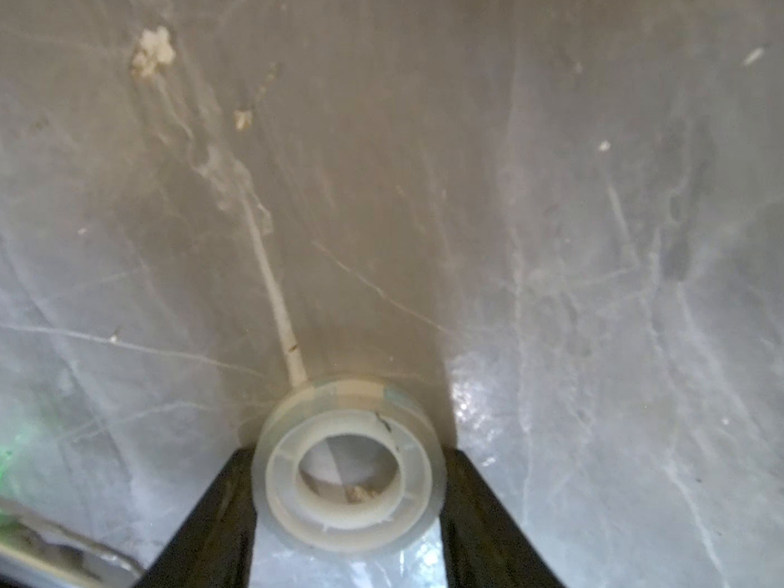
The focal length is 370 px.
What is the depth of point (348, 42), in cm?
7.1
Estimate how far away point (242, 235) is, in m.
0.081
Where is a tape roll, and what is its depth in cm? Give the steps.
Position in the image: (340, 407)
Opposite edges: (348, 377), (348, 556)
Size in the image = 556 - 377 = 179 px
True size ≈ 4.5 cm
Depth = focal length × true size / size in the image = 370 × 4.5 / 179 = 9.3 cm
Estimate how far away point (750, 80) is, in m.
0.072
